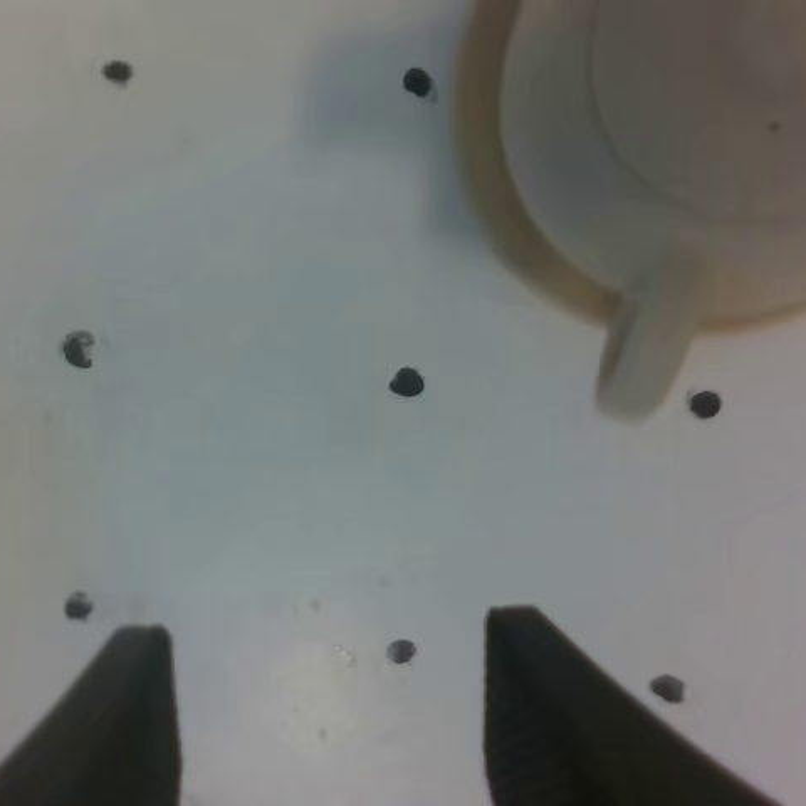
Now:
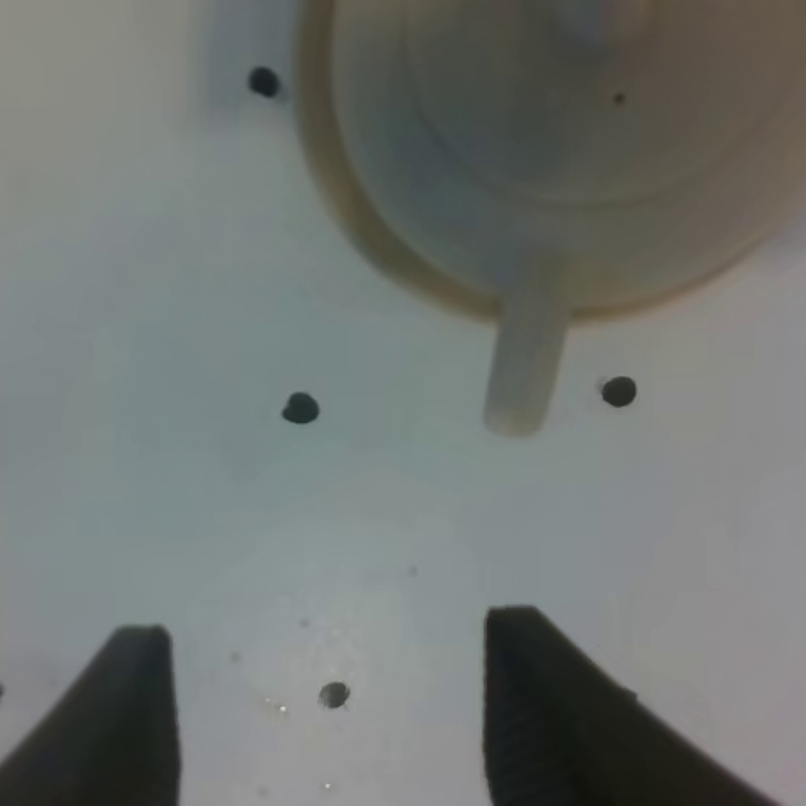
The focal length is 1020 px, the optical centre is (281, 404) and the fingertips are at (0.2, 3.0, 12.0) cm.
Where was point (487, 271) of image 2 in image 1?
[628, 267]
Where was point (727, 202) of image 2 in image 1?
out of view
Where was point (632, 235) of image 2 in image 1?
[766, 250]
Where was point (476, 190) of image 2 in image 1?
[631, 192]
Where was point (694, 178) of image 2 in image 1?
out of view
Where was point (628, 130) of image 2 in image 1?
[779, 155]
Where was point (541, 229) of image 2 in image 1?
[685, 234]
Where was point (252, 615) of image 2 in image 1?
[334, 568]
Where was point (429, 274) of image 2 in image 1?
[555, 270]
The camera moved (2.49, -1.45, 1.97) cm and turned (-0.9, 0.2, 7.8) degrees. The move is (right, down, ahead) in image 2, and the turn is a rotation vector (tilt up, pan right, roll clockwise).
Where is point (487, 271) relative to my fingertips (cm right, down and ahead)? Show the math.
In image 1: (628, 267)
Lens distortion: small
With the camera's turn undone = (628, 267) rotated by (0.9, -0.2, -7.8) degrees = (602, 205)
Disparity in x = 602 - 487 = 115 px
Pixels from centre = 602 - 281 = 321 px
Depth = (focal length * move right - pixels from centre * move ahead) / disparity = (1020 * 2.49 - 321 * 1.97) / 115 = (2539.8 - 632.37) / 115 = 1907.43 / 115 = 16.6 cm
Right of the camera = (x - centre x) * depth / focal length = (487 - 281) * 16.6 / 1020 = 3.4 cm
Down from the camera = (y - centre y) * depth / focal length = (271 - 404) * 16.6 / 1020 = -2.2 cm
From the fingertips = (right, down, depth) - fingertips = (3.4, -2.2, 16.6) - (0.2, 3.0, 12.0) = (3.2, -5.2, 4.6) cm
Between the fingers? no
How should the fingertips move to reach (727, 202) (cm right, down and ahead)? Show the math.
In image 1: out of view, so can't triangulate
Depth: about 15.6 cm
Right of the camera = (x - centre x) * depth / focal length = (727 - 281) * 15.6 / 1020 = 6.8 cm
Down from the camera = (y - centre y) * depth / focal length = (202 - 404) * 15.6 / 1020 = -3.1 cm
From the fingertips = (right, down, depth) - fingertips = (6.8, -3.1, 15.6) - (0.2, 3.0, 12.0) = (6.6, -6.1, 3.6) cm
Between the fingers? no
